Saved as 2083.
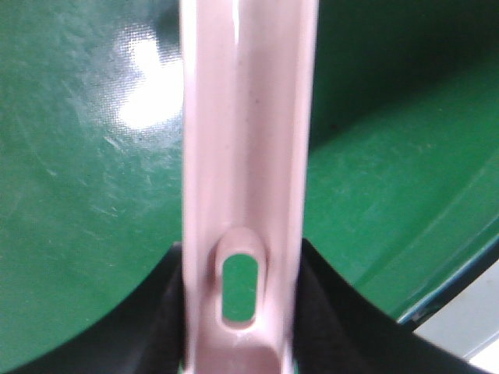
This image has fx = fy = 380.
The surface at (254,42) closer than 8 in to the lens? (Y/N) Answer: Y
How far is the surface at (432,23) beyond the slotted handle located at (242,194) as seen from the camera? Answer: 1.5 in
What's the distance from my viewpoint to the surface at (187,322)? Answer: 2.9 in
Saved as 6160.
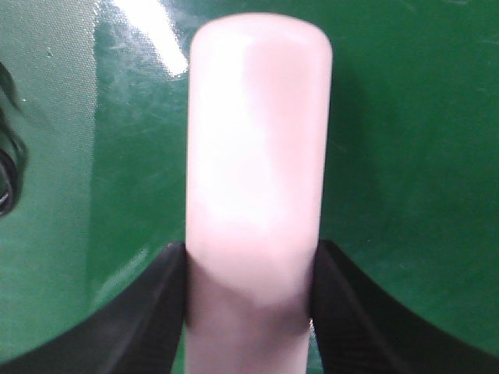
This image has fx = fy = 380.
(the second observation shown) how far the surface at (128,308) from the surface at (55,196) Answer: 6.5 in
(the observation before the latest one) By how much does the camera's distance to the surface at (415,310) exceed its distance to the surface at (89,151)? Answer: 1.7 in
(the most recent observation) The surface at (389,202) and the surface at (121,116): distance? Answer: 6.1 in
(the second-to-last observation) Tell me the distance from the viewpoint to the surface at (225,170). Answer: 4.4 in
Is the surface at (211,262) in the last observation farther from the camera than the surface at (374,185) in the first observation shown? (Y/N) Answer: N
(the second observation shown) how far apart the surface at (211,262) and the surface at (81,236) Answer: 6.0 in
